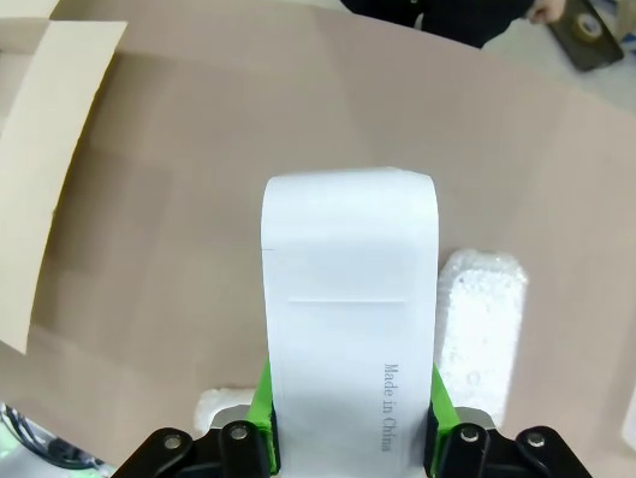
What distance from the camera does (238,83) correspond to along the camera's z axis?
497mm

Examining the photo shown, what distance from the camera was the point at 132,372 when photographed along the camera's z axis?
476 millimetres

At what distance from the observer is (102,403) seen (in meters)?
0.479

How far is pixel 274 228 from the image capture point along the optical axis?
0.353ft

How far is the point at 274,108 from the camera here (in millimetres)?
486

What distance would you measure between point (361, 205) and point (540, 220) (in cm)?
38.7

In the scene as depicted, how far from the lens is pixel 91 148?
1.707ft

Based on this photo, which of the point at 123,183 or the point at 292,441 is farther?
the point at 123,183

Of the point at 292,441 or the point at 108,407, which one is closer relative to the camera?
the point at 292,441

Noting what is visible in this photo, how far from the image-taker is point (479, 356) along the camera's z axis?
0.393 metres

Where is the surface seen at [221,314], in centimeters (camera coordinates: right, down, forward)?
(-10.5, 8.2, 46.7)

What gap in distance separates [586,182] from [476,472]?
0.438 m

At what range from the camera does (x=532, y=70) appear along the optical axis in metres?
0.443

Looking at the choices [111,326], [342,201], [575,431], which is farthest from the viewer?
[111,326]

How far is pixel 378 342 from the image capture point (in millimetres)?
111

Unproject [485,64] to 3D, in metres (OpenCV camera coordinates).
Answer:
(0.191, -0.201, 0.452)

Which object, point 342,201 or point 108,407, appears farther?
point 108,407

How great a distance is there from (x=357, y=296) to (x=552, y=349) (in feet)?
1.275

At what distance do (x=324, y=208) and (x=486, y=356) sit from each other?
34.9cm

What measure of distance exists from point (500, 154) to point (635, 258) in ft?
0.637

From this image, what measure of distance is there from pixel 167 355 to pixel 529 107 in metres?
0.497

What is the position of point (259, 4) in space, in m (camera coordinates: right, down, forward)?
(-0.075, -0.302, 0.507)

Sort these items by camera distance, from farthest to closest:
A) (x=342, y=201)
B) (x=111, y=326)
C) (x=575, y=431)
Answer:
1. (x=111, y=326)
2. (x=575, y=431)
3. (x=342, y=201)
